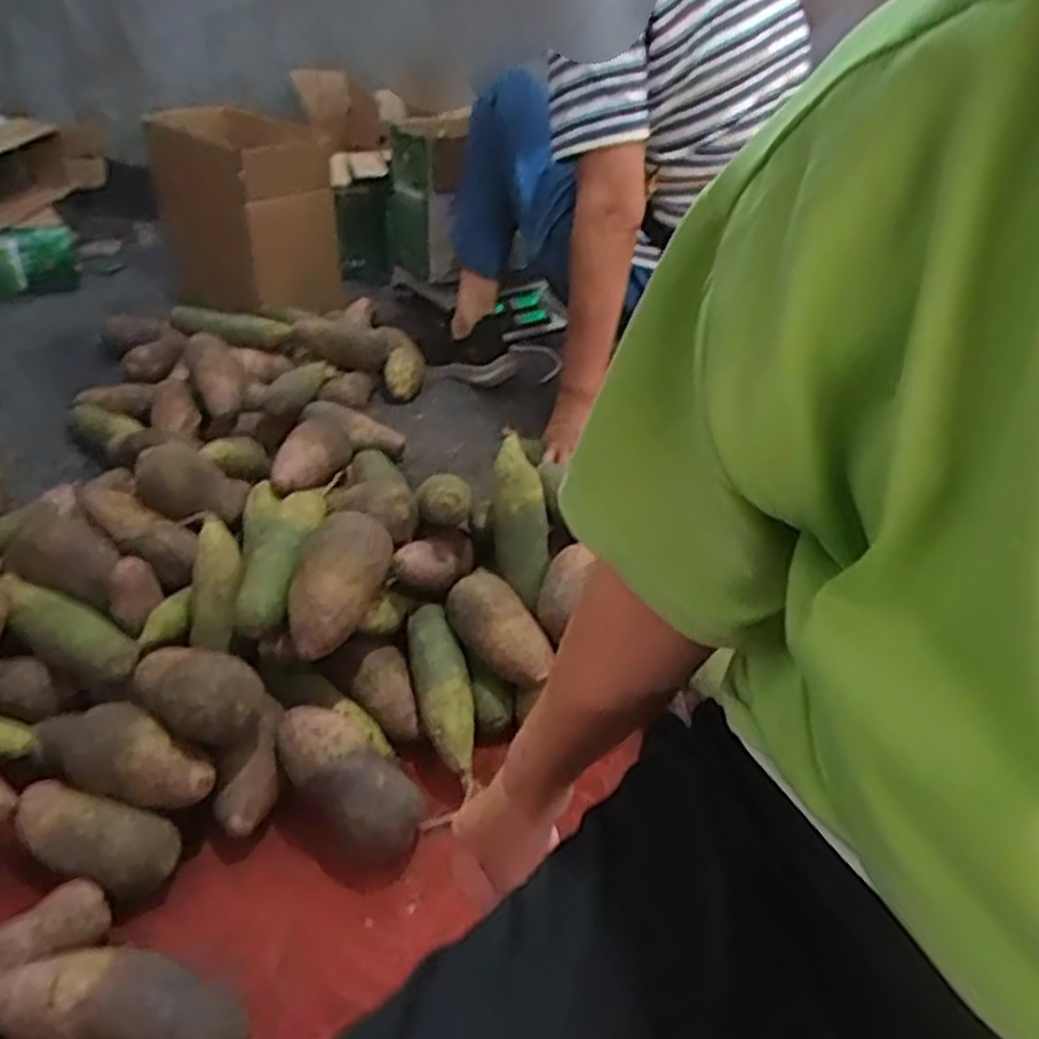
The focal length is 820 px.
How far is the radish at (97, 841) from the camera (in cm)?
67.2
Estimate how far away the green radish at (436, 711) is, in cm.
78.7
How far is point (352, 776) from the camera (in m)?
0.681
